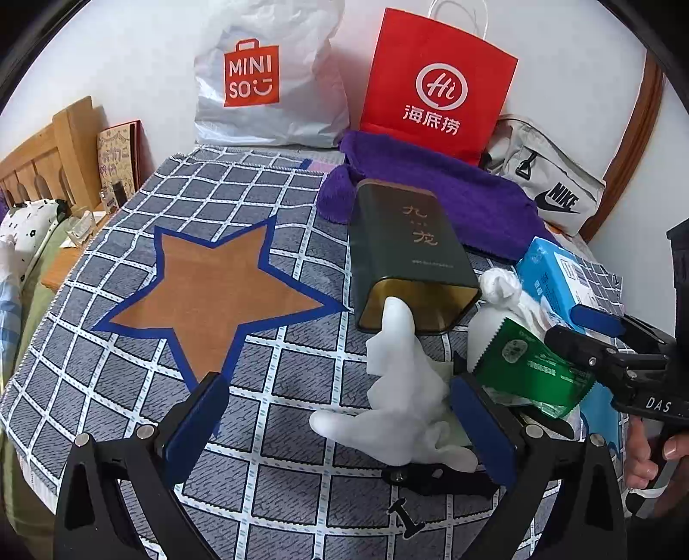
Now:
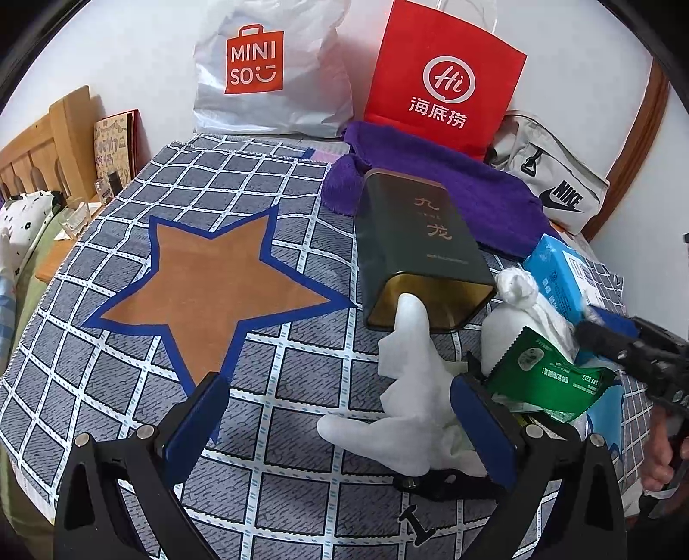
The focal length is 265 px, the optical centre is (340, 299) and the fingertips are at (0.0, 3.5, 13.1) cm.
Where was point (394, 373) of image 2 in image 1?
[380, 371]
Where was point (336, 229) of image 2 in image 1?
[331, 238]
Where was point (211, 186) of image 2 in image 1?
[213, 197]
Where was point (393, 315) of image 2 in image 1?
[380, 318]
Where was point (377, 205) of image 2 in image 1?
[368, 214]
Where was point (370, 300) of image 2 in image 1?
[361, 304]
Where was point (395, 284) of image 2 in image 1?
[382, 288]
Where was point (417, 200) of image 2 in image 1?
[406, 208]
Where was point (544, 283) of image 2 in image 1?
[535, 285]
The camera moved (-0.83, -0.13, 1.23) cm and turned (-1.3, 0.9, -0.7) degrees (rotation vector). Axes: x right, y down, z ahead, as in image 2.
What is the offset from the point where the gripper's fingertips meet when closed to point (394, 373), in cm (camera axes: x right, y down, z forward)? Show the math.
In image 1: (380, 371)
Lens distortion: small
Without the rotation = (380, 371) rotated by (1.3, -0.9, 0.7) degrees = (375, 365)
Disparity in x = 375 - 394 = -19 px
Pixels from centre = 375 - 340 = 35 px
Depth = (focal length * move right - pixels from centre * move ahead) / disparity = (265 * (-0.83) - 35 * 1.23) / (-19) = (-219.95 - 43.05) / (-19) = -263 / (-19) = 13.8 cm
Right of the camera ~ 3.0 cm
Down from the camera ~ 4.0 cm
From the fingertips = (right, down, depth) - fingertips = (3.0, 4.0, 13.8) - (0.0, 3.5, 13.1) = (3.0, 0.5, 0.7) cm
Between the fingers? maybe
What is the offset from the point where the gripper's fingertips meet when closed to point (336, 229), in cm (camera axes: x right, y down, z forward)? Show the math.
In image 1: (331, 238)
Lens distortion: small
Without the rotation = (331, 238) rotated by (1.3, -0.9, 0.7) degrees = (328, 231)
Disparity in x = 328 - 336 = -8 px, too small to triangulate
Depth ~ 23.3 cm
Right of the camera ~ -0.3 cm
Down from the camera ~ -6.3 cm
From the fingertips = (right, down, depth) - fingertips = (-0.3, -6.3, 23.3) - (0.0, 3.5, 13.1) = (-0.3, -9.8, 10.2) cm
Between the fingers? no
